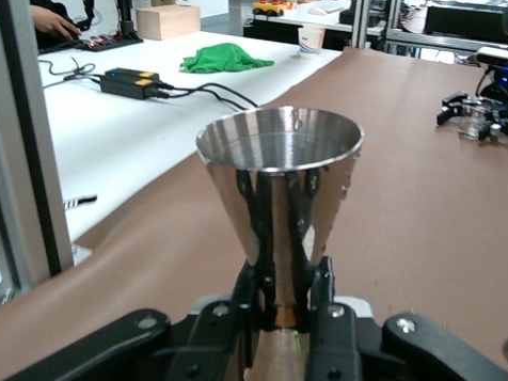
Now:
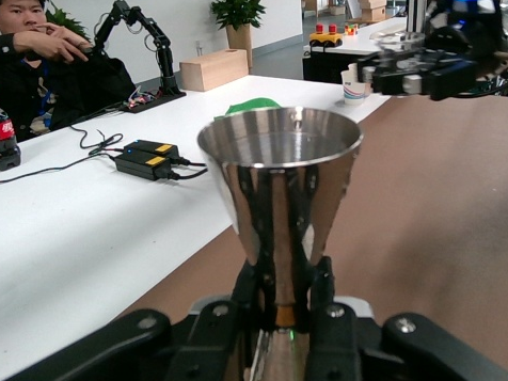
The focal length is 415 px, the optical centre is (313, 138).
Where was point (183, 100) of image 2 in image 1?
[141, 46]
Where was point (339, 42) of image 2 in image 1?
[282, 12]
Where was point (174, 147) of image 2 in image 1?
[156, 75]
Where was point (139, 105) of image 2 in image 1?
[99, 45]
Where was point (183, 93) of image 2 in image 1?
[140, 39]
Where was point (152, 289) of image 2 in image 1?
[178, 164]
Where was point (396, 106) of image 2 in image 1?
[346, 60]
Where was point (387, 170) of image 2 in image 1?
[351, 100]
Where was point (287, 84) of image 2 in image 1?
[242, 40]
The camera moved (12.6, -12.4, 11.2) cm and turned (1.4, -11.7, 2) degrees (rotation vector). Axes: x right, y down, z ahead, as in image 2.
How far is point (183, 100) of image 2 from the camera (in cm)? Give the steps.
Match in image 1: (141, 46)
Lens distortion: small
With the camera's turn undone = (141, 46) rotated by (-1.4, 11.7, -2) degrees = (232, 66)
Shift in x = 232 - 183 = 49 px
Pixels from centre = 232 - 313 = -81 px
Depth = (focal length * move right - pixels from centre * move ahead) / shift = (415 * 12.6 - (-81) * 11.2) / 49 = (5229 - (-907.2)) / 49 = 6136.2 / 49 = 125.2 cm
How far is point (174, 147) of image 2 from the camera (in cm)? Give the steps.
Match in image 1: (156, 75)
Lens distortion: small
With the camera's turn undone = (156, 75) rotated by (-1.4, 11.7, -2) degrees = (246, 92)
Shift in x = 246 - 174 = 72 px
Pixels from centre = 246 - 313 = -67 px
Depth = (focal length * move right - pixels from centre * move ahead) / shift = (415 * 12.6 - (-67) * 11.2) / 72 = (5229 - (-750.4)) / 72 = 5979.4 / 72 = 83.0 cm
